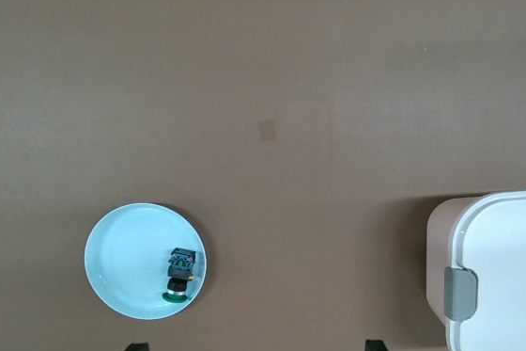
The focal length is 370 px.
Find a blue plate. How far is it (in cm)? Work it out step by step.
Position in the image: (120, 263)
Edges: (85, 261), (207, 261)
Apparent size = 207 − 85 = 122 px
Physical size ≈ 18.5 cm
Depth = focal length × physical size ÷ apparent size = 370 × 18.5 ÷ 122 = 56.1 cm
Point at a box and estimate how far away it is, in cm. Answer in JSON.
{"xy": [516, 280], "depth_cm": 43.0}
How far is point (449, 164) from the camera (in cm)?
56.1
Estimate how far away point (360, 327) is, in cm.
59.7
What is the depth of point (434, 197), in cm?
56.8
